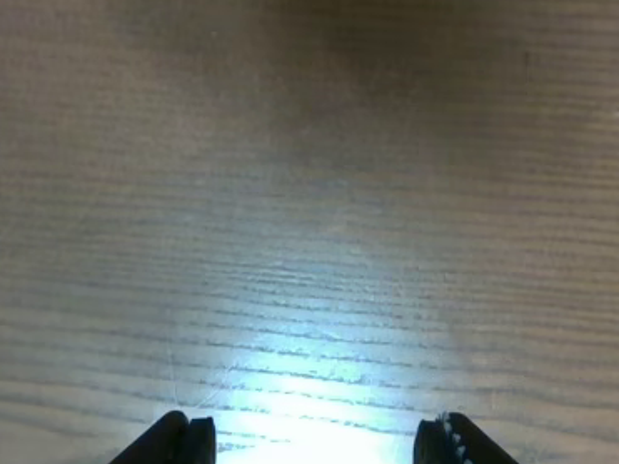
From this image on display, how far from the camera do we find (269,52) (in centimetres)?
17.9

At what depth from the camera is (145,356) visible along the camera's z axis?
196 mm

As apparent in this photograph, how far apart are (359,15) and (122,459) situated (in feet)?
0.495

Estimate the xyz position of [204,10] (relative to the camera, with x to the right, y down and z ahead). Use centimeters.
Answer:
(-3.4, -7.1, 17.7)

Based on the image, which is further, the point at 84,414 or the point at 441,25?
the point at 84,414

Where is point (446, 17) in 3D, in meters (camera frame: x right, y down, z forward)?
(0.044, -0.069, 0.178)

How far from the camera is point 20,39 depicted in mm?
178

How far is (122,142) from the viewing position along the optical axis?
18.4 centimetres

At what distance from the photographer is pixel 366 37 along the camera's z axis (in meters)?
0.179

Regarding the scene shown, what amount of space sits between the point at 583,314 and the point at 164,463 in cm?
16.8

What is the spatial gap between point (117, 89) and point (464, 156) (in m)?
0.118

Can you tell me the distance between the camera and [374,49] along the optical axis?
0.179 meters

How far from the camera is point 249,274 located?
19.1 centimetres

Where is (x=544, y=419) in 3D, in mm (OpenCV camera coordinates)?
(89, 71, 201)

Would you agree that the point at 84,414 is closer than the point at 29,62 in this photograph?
No

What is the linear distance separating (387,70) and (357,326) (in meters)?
0.089

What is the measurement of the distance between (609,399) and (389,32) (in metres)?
0.157

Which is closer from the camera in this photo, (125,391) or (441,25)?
(441,25)

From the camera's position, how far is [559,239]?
0.190 meters

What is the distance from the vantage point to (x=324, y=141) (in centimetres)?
18.4

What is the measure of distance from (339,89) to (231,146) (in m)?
0.041
